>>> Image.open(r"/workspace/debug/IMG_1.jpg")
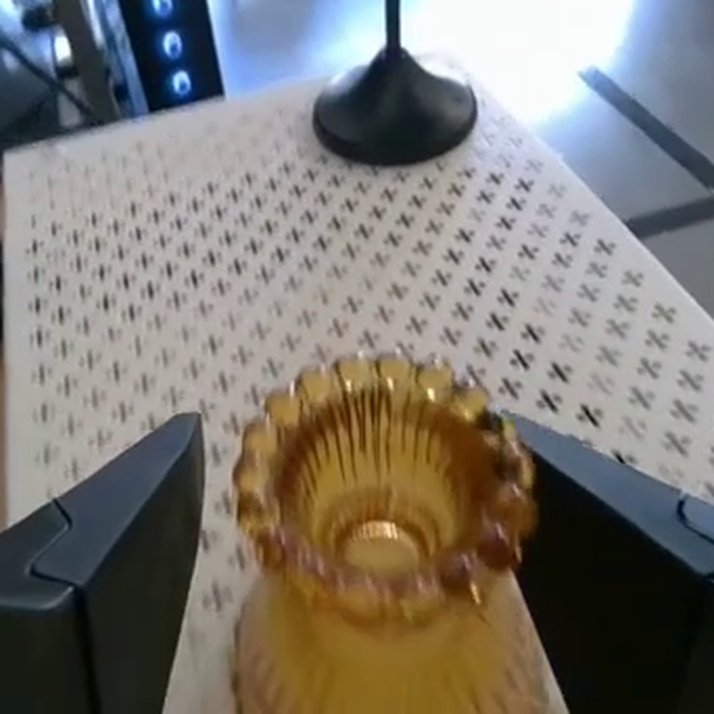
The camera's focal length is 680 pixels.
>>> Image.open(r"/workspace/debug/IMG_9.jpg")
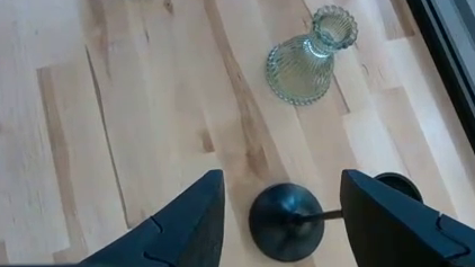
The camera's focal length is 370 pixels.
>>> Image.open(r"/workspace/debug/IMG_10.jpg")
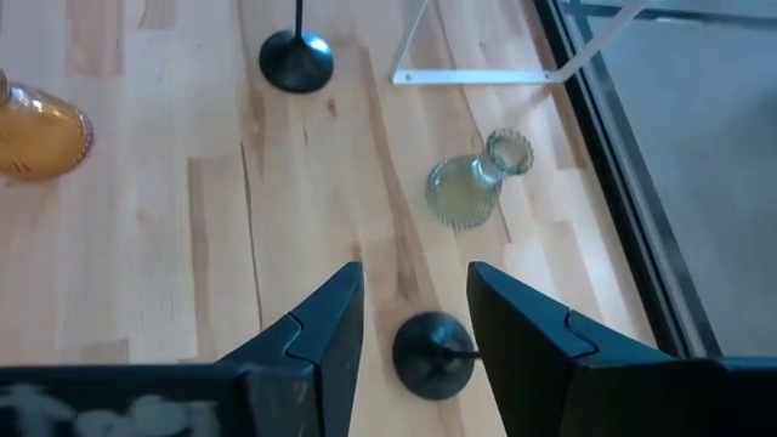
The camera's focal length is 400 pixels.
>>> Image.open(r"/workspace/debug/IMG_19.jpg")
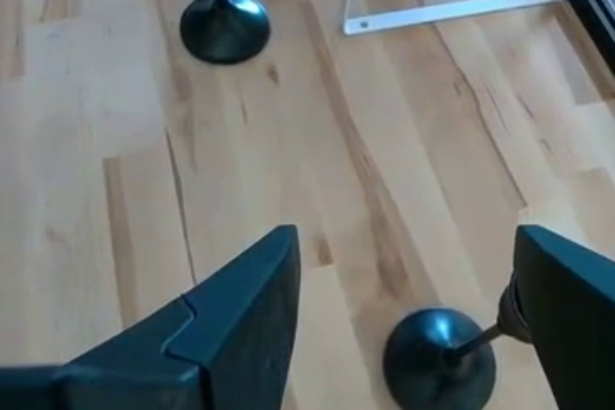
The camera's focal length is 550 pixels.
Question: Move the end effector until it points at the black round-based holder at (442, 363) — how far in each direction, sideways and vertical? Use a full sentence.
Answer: The alignment correction needed for the black round-based holder at (442, 363) in the tool frame is 32 millimeters to the right and 163 millimeters down.

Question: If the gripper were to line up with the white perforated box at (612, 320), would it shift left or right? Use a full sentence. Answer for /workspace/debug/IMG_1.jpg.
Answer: The lateral correction needed for the white perforated box at (612, 320) is to the right.

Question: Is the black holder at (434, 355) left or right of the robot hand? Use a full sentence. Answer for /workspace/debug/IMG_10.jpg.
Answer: Relative to the gripper, the black holder at (434, 355) is on the right.

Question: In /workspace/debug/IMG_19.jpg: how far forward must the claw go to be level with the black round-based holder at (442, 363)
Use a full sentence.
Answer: The approach depth from the fingertips to the black round-based holder at (442, 363) is about 157 millimeters.

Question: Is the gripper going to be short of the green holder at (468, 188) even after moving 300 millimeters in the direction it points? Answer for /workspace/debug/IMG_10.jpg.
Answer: no

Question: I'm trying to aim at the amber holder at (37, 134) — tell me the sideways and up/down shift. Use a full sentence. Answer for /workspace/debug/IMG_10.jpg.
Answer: To center the amber holder at (37, 134) on the tool axis, the gripper moves 255 millimeters to the left and 13 millimeters up.

